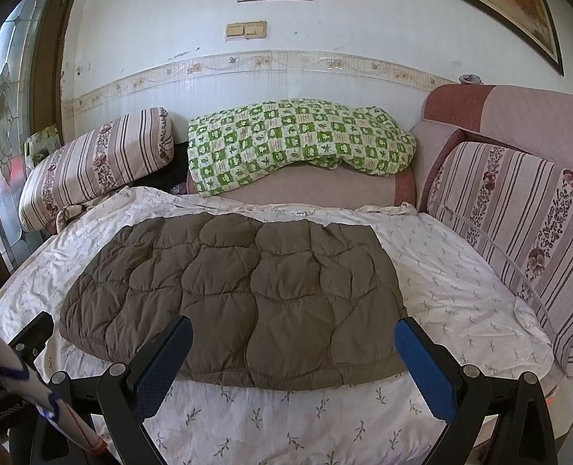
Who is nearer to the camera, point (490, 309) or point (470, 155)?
point (490, 309)
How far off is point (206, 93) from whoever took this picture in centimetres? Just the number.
89.3
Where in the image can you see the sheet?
(298, 426)
